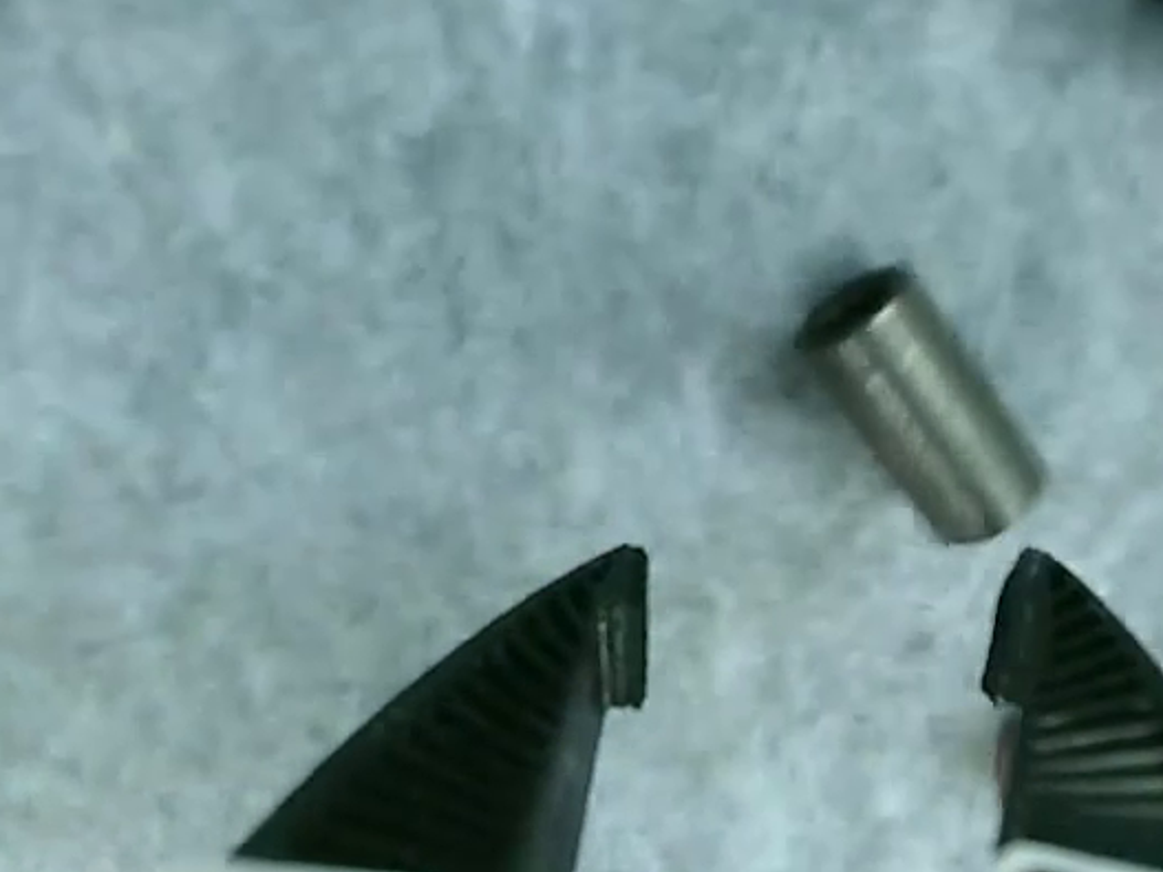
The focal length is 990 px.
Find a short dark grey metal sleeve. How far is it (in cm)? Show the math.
Position in the image: (921, 409)
Opposite edges: (837, 288), (1011, 525)
Apparent size = sqrt((1011 - 837)**2 + (525 - 288)**2) = 294 px
Real size ~ 3.8 cm
Depth = focal length * real size / apparent size = 990 * 3.8 / 294 = 12.8 cm
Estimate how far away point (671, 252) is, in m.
0.129
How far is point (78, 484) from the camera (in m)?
0.138
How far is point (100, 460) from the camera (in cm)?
13.7
